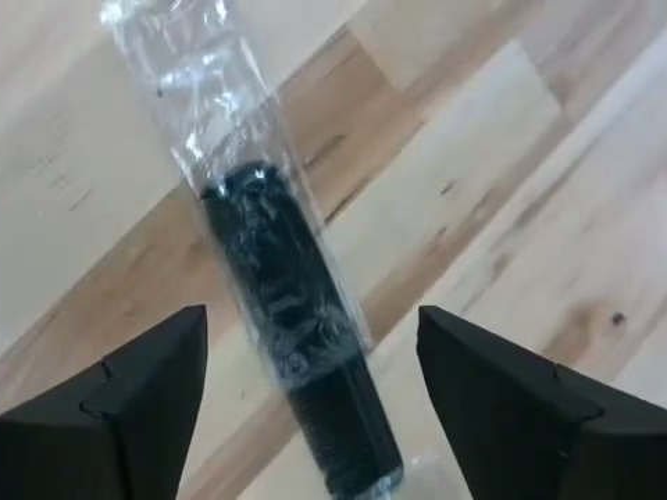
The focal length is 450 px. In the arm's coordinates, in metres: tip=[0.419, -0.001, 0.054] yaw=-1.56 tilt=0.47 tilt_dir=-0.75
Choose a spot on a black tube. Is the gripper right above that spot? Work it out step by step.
Black tube: at (306, 325)
Going straight down, the gripper lands at: (264, 312)
Gap right in the picture ≈ 0.015 m
Gap up in the picture ≈ -0.005 m
Picture right, in the arm's axes = (cos(yaw), sin(yaw)) = (cos(-1.56), sin(-1.56)) = (0.011, -1.000)
Picture up, in the arm's axes = (-sin(yaw), cos(yaw)) = (1.000, 0.011)
Move = gap right * picture right + gap up * picture up = 0.015 * (0.011, -1.000) + (-0.005) * (1.000, 0.011) = (-0.005, -0.015) m
Goal = tip + move = (0.419, -0.001) + (-0.005, -0.015) = (0.414, -0.016) m
Distance to move = sqrt((-0.005)^2 + (-0.015)^2) = 0.016 m
Lined up (within 0.02 m)? 0.016 < 0.02, so yes
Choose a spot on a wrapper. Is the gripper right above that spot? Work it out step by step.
Wrapper: at (182, 46)
Going straight down, the gripper lands at: (264, 312)
Gap right in the picture ≈ -0.026 m
Gap up in the picture ≈ 0.080 m
Picture right, in the arm's axes = (cos(yaw), sin(yaw)) = (cos(-1.56), sin(-1.56)) = (0.011, -1.000)
Picture up, in the arm's axes = (-sin(yaw), cos(yaw)) = (1.000, 0.011)
Move = gap right * picture right + gap up * picture up = -0.026 * (0.011, -1.000) + 0.080 * (1.000, 0.011) = (0.080, 0.027) m
Goal = tip + move = (0.419, -0.001) + (0.080, 0.027) = (0.499, 0.026) m
Distance to move = sqrt(0.080^2 + 0.027^2) = 0.084 m
Lined up (within 0.02 m)? 0.084 >= 0.02, so no
